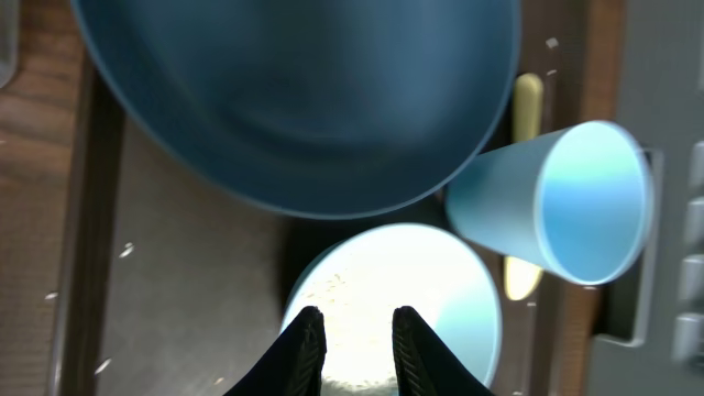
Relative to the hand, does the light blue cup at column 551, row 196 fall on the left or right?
Right
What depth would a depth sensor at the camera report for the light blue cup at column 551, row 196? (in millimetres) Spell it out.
Two hundred four millimetres
